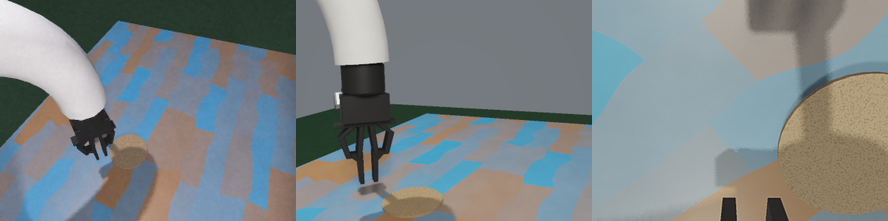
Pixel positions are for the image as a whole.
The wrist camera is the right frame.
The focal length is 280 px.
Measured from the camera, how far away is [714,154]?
180 millimetres

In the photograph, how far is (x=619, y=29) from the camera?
14.9 cm

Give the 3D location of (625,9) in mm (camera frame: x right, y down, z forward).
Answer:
(-59, -53, 145)

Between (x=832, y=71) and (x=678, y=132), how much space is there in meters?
0.10

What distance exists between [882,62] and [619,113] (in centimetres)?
15.4

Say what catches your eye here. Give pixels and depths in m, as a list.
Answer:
- coaster (856, 143): 0.170 m

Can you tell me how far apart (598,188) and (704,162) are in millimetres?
78

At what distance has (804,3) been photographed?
0.14m

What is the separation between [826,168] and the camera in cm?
17.8

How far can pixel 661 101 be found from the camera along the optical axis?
0.17 meters

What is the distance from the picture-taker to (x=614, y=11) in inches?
5.72

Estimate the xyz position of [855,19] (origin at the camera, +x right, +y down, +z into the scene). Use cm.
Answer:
(5.9, -4.6, 14.6)

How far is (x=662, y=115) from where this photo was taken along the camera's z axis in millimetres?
169

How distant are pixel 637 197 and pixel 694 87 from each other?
0.307 feet

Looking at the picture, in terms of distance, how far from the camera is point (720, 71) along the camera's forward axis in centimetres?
15.8
